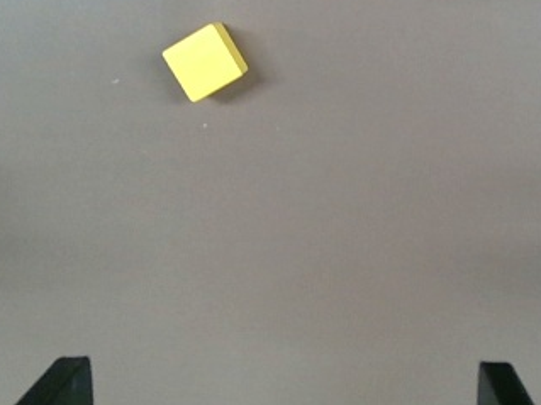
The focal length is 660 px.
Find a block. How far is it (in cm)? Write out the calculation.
Pixel: (206, 61)
Edge pixels: (177, 79), (235, 44)
Size in pixels = sqrt((235 - 177)^2 + (79 - 44)^2) = 68 px
Actual size ≈ 5.6 cm
Depth = focal length * actual size / size in pixels = 660 * 5.6 / 68 = 54.4 cm
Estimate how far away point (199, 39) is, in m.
0.541
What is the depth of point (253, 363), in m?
0.649
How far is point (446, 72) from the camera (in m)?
0.593
